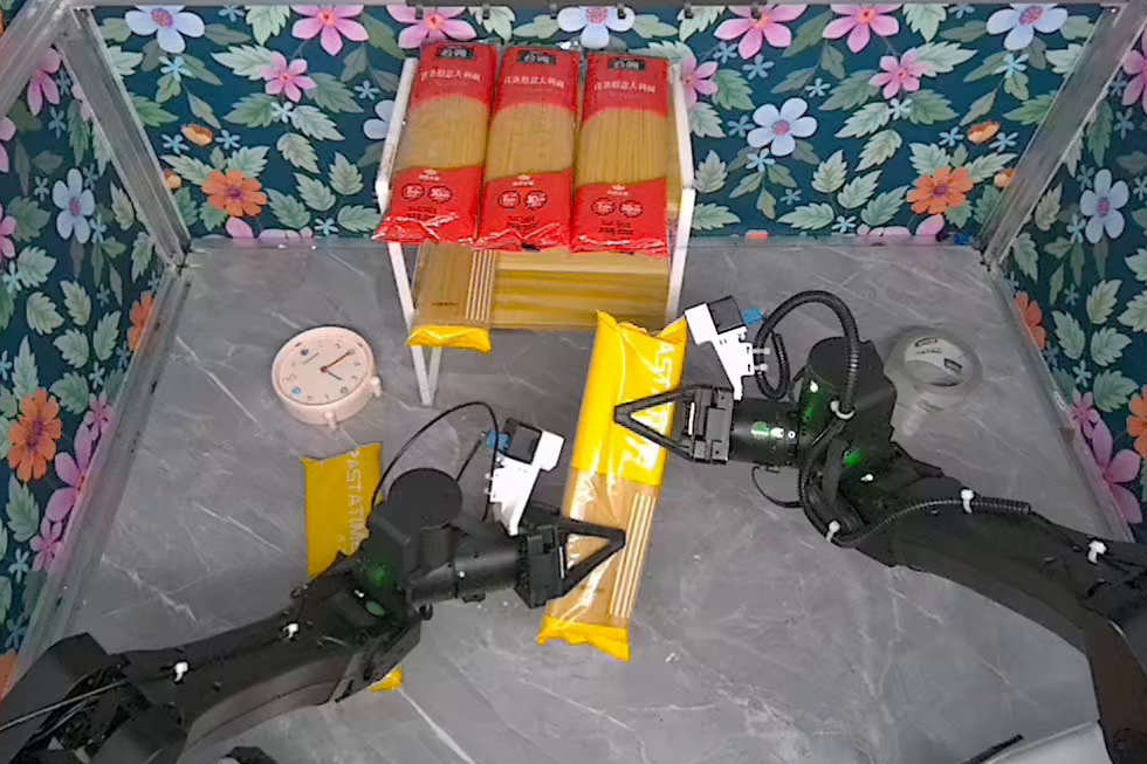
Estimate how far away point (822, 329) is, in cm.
114.0
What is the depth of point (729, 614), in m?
0.897
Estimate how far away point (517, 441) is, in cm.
72.1
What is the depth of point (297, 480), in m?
0.996
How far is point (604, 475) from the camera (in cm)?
75.7
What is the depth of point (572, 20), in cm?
100.7
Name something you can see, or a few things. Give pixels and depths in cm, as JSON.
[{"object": "pink round clock", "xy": [325, 372], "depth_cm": 105.8}]
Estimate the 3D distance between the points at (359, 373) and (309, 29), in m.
0.414
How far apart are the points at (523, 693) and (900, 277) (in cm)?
75.9
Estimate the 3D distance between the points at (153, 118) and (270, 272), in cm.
25.0
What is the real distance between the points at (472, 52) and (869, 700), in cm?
77.0
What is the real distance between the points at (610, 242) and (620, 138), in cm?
13.4
